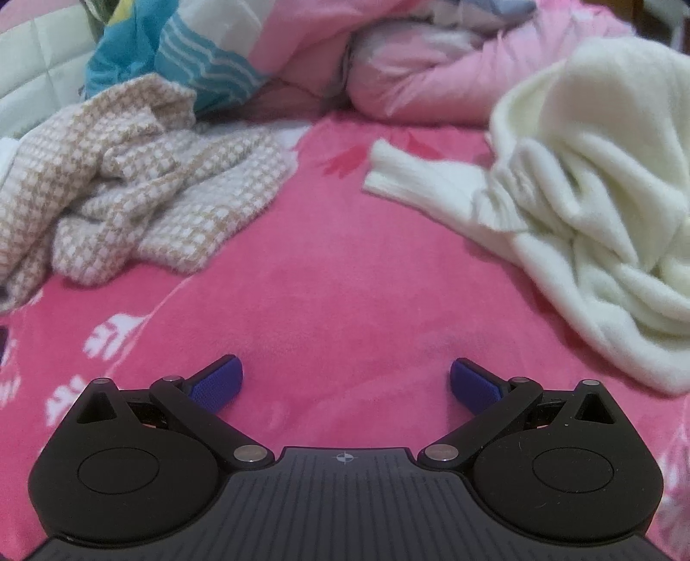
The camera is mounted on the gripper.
The distance between the lens and the teal striped cloth at [186, 52] is twenty-nine centimetres.
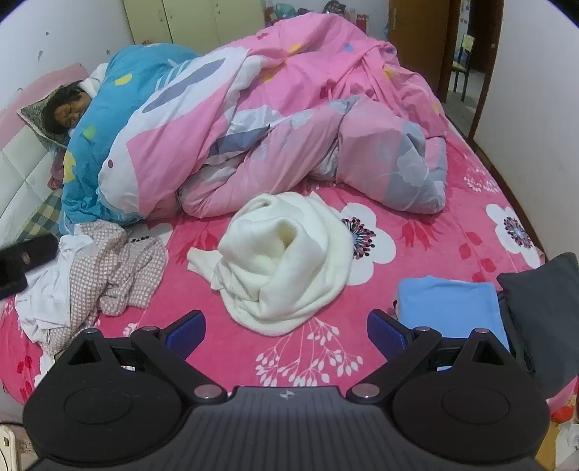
The distance between the lens and the spot at pixel [508, 203] is seventy centimetres.
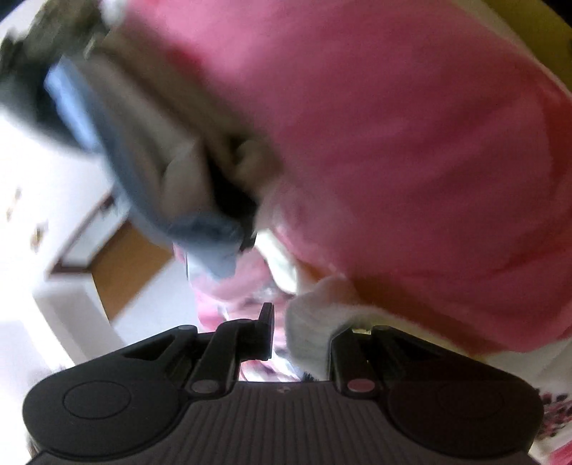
The distance between the lens and the spot at pixel [130, 284] is two hundred seventy-two centimetres.
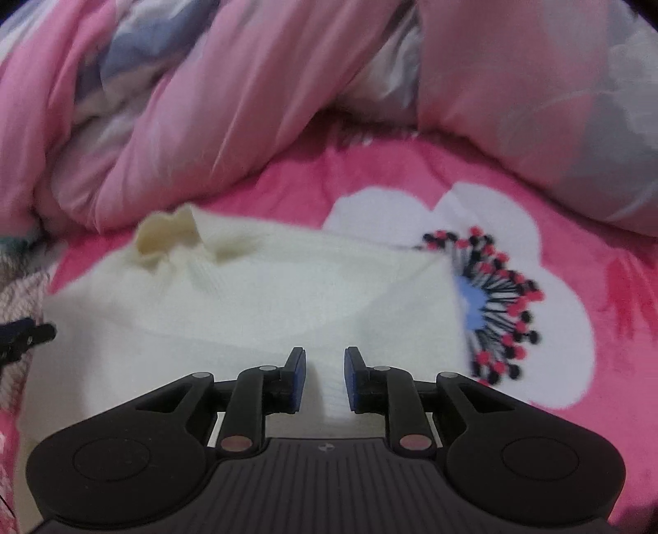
The distance between the lens and the large white flower at [547, 329] is nineteen centimetres.
